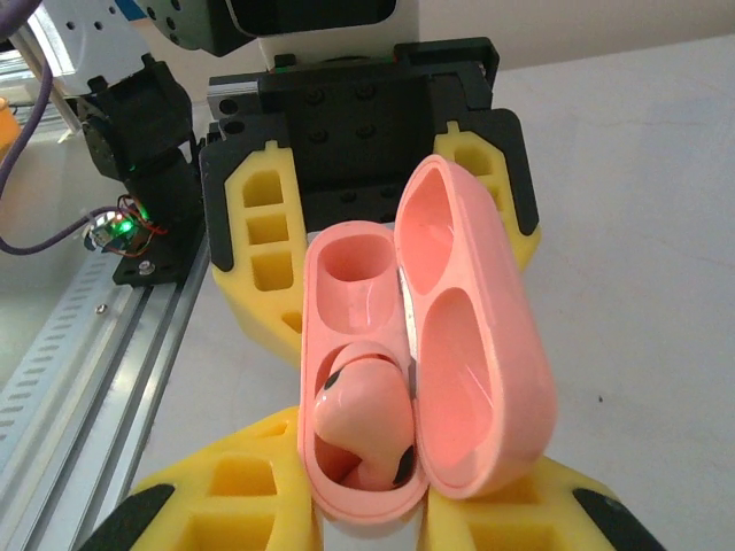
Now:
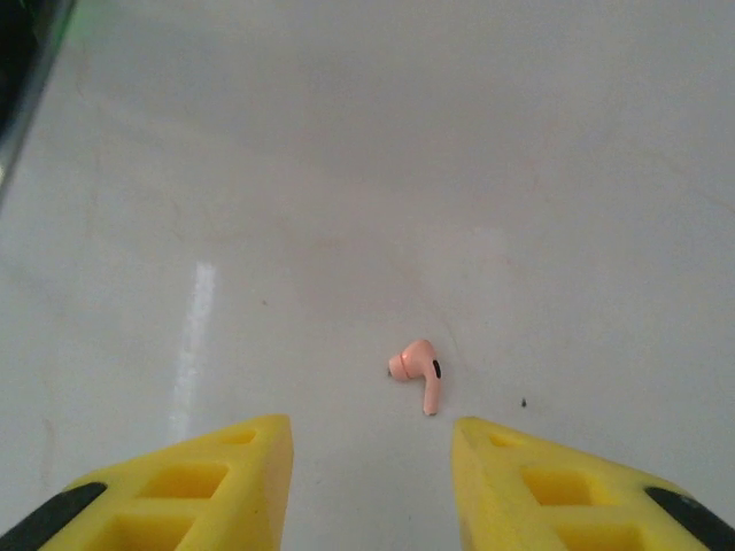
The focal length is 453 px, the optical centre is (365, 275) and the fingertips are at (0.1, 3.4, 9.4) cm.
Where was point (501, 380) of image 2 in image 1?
[584, 387]
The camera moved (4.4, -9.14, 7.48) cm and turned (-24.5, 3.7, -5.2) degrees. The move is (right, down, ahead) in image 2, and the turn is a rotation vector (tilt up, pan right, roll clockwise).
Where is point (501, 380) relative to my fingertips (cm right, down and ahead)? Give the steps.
Match in image 1: (584, 387)
Lens distortion: small
Without the rotation = (584, 387) rotated by (24.5, -3.7, 5.2) degrees = (543, 207)
Parallax in y = 207 - 380 = -173 px
Pixels from centre = 207 - 275 = -68 px
Depth = (focal length * move down - pixels from centre * move ahead) / parallax = (453 * (-9.14) - (-68) * 7.48) / (-173) = (-4140.42 - (-508.64)) / (-173) = -3631.78 / (-173) = 21.0 cm
Right of the camera = (x - centre x) * depth / focal length = (501 - 365) * 21.0 / 453 = 6.3 cm
Down from the camera = (y - centre y) * depth / focal length = (380 - 275) * 21.0 / 453 = 4.9 cm
From the fingertips = (right, down, depth) - fingertips = (6.3, 4.9, 21.0) - (0.1, 3.4, 9.4) = (6.2, 1.5, 11.6) cm
Between the fingers? no
